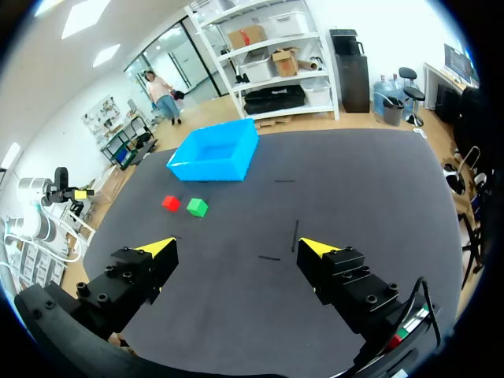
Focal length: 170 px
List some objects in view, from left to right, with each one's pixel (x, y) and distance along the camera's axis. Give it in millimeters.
red cube: [171, 203]; 401 mm
green cube: [196, 207]; 352 mm
blue plastic bin: [220, 152]; 505 mm
black case: [269, 99]; 1717 mm
cardboard box: [287, 64]; 1210 mm
white storage shelf: [303, 74]; 1257 mm
white storage shelf: [305, 109]; 1589 mm
clear plastic storage box: [316, 90]; 1402 mm
black cabinet: [353, 69]; 1103 mm

